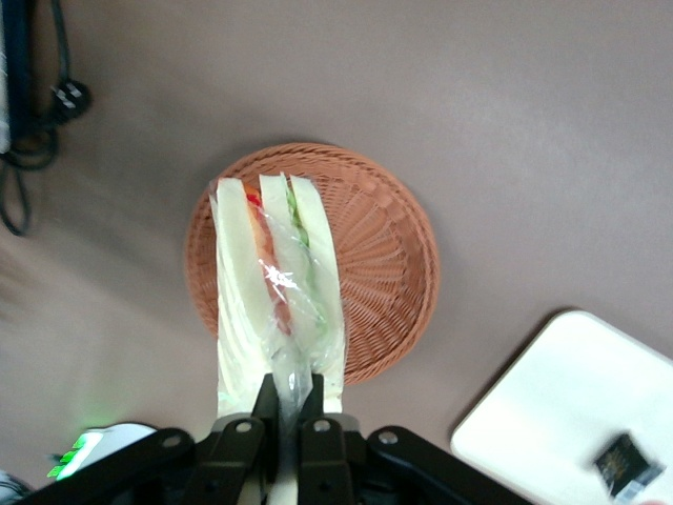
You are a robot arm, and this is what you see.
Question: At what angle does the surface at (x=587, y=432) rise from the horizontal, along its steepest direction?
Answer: 0°

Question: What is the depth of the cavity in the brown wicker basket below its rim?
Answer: 4 cm

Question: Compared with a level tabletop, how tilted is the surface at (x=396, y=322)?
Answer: 59°

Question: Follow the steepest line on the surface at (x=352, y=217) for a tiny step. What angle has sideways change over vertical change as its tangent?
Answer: 89°

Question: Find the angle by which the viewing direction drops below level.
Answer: 70°

